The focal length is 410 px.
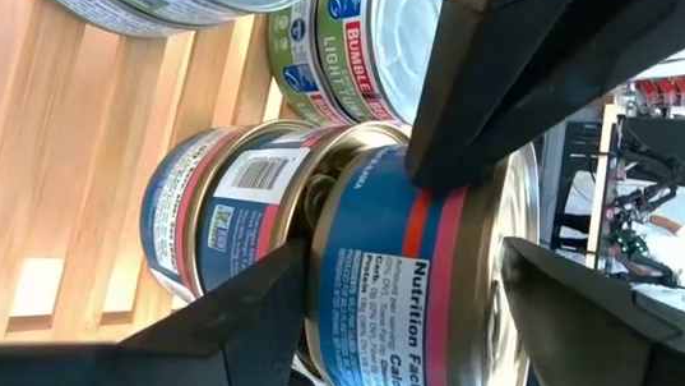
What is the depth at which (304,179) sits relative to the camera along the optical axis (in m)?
0.113

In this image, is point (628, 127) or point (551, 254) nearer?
point (551, 254)

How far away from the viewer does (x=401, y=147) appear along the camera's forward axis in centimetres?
11.6

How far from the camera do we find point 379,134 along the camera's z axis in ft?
0.437

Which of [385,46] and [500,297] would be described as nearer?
[500,297]

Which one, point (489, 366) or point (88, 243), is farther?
point (88, 243)

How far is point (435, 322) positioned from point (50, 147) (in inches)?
5.22

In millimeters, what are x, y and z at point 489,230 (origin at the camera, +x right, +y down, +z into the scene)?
(31, 8, 86)

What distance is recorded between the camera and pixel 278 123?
15.2 cm

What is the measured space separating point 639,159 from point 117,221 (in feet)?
11.256

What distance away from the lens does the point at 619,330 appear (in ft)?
0.200

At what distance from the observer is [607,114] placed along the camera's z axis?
2761 millimetres

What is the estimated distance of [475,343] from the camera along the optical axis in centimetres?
8.4

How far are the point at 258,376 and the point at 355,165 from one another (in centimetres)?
5.7

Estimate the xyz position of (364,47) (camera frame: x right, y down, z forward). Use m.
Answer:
(0.009, -0.058, 0.166)

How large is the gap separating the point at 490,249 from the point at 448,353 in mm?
23

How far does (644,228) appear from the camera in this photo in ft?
9.536

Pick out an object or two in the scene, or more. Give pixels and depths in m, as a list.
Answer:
- blue-labelled tin (209,219): 0.131 m
